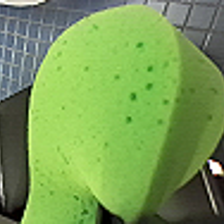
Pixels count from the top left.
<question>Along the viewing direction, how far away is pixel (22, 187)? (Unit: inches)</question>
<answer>16.9</answer>
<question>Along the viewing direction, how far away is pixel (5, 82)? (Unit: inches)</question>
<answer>29.2</answer>
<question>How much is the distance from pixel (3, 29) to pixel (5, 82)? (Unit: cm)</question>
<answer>19.0</answer>
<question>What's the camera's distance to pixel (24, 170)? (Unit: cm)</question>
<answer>42.5</answer>
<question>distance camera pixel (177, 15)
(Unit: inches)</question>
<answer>20.3</answer>
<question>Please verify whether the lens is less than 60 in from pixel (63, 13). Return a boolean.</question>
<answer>true</answer>
